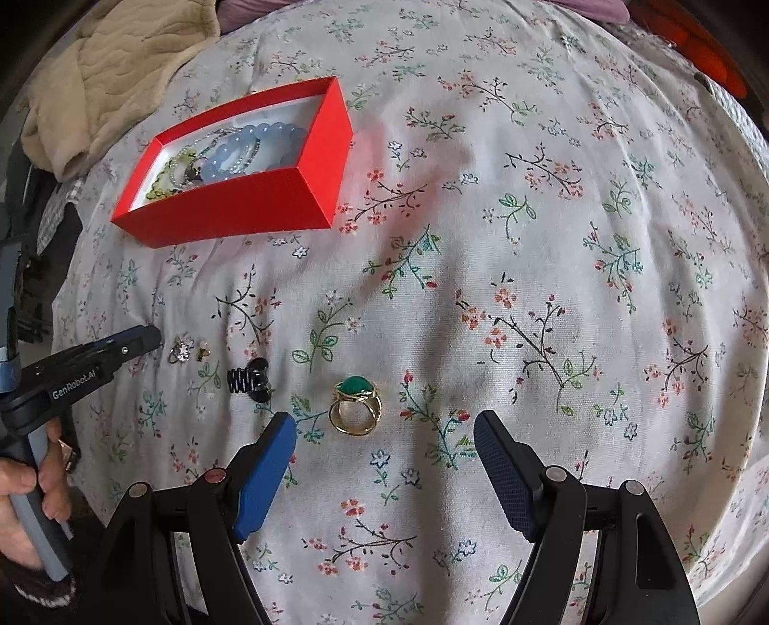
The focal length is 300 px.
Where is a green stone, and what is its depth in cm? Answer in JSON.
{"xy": [356, 385], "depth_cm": 14.0}
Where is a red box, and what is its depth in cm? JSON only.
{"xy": [287, 198], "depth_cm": 14.0}
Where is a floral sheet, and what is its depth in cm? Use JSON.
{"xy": [546, 243], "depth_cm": 13.9}
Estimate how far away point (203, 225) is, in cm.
16.4
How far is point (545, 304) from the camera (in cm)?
13.4
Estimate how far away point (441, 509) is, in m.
0.123
